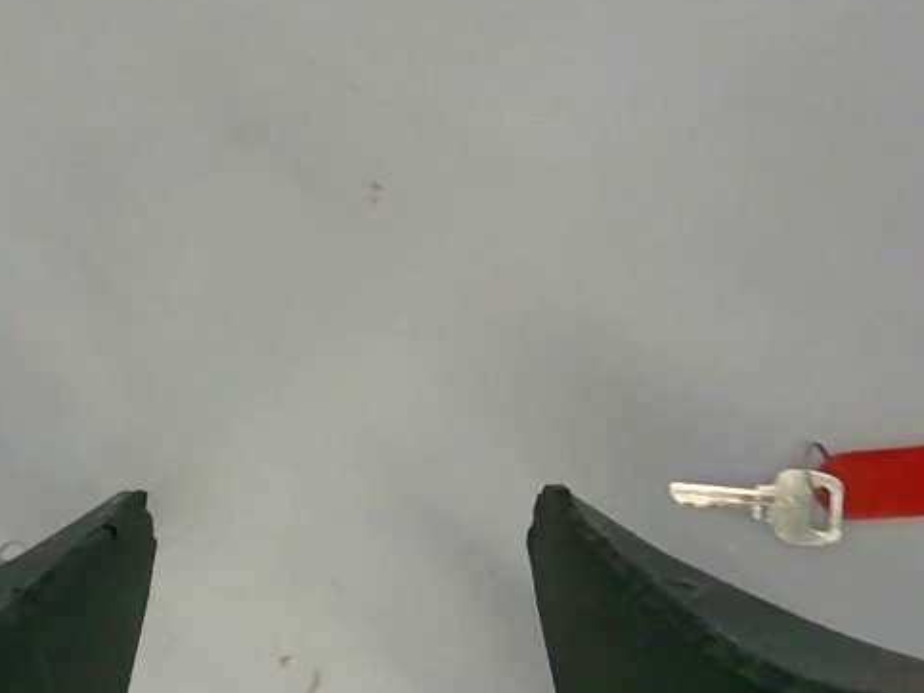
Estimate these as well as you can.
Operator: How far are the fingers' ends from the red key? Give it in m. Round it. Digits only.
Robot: 0.21
